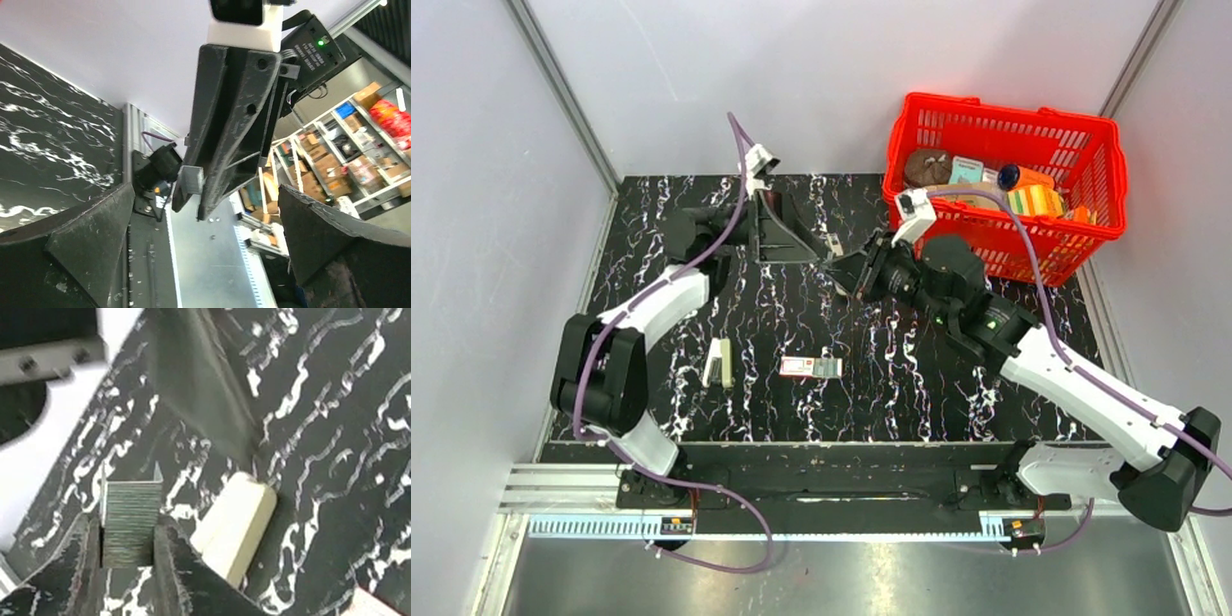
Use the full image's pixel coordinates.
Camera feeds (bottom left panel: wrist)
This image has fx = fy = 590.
Prompt: length the staple strip at pixel (133,521) please
Response: Roughly 0.8 inches at its longest.

Prompt: Width of the staple strip at pixel (133,521) greater than 1 inch?
Response: No.

Prompt: Please tell me the depth of the staple strip at pixel (133,521) as seen from the camera.
Response: It's 5.2 inches away.

